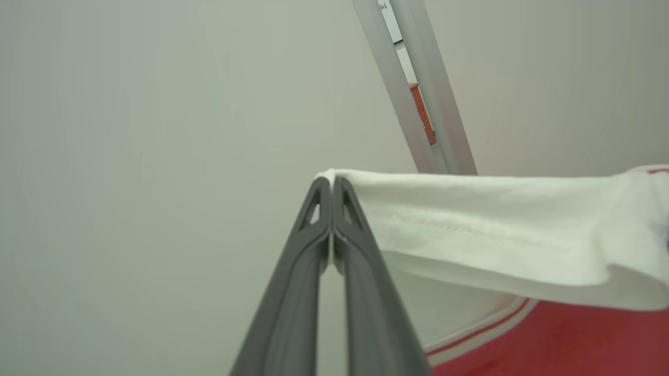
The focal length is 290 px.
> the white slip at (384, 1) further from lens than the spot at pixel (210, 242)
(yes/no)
No
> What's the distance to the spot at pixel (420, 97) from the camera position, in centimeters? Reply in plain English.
The spot at pixel (420, 97) has a depth from the camera of 39.7 centimeters.
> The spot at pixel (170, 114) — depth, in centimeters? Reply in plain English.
The spot at pixel (170, 114) has a depth from the camera of 37.2 centimeters.
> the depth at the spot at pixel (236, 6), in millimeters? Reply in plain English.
The z-distance from the camera to the spot at pixel (236, 6) is 348 millimeters.
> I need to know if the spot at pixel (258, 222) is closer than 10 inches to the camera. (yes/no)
No
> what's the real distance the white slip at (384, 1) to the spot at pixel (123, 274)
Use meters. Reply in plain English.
In the real scene, the white slip at (384, 1) and the spot at pixel (123, 274) are separated by 0.536 meters, point to point.
